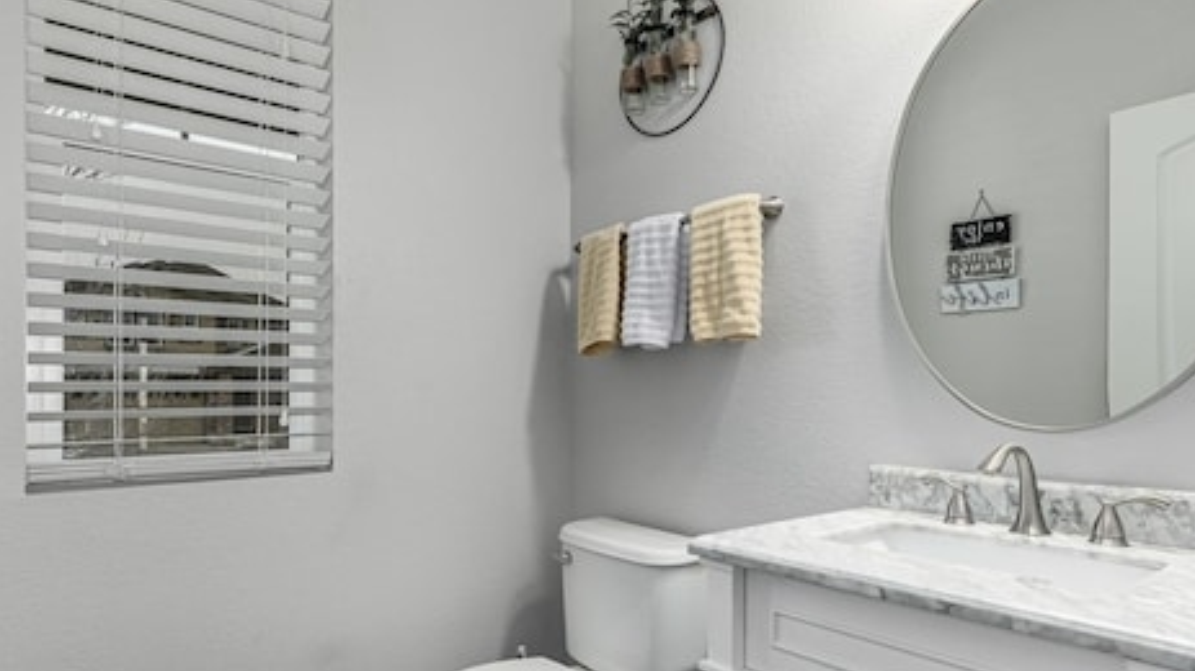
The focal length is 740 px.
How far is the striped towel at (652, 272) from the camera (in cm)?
165.6
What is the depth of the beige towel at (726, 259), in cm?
153.7
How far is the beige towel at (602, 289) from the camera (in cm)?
179.5
